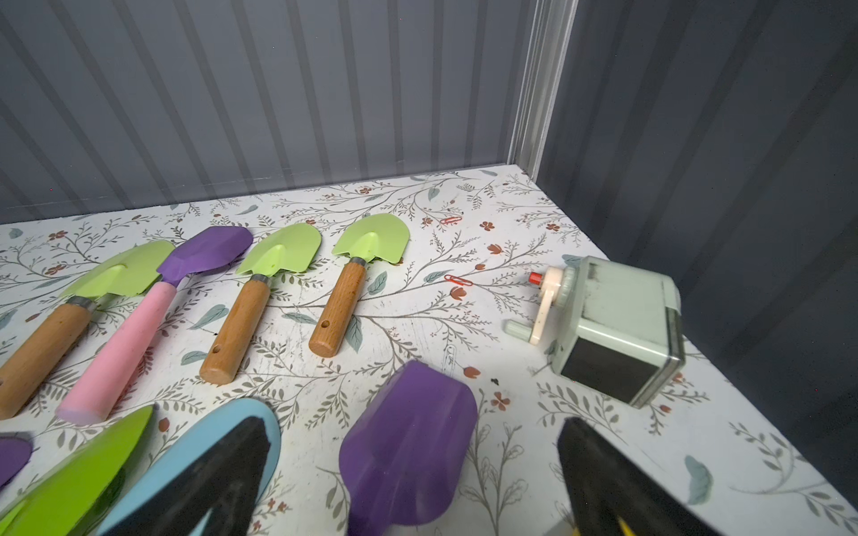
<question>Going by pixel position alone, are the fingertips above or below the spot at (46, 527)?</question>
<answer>above</answer>
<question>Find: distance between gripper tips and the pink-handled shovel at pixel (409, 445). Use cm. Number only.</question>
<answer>8</answer>
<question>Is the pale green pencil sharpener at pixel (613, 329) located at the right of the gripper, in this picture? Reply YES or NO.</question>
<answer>YES</answer>
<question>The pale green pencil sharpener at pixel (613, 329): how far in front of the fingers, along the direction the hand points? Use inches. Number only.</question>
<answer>3</answer>
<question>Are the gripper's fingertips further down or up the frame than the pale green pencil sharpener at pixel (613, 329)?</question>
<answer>down</answer>
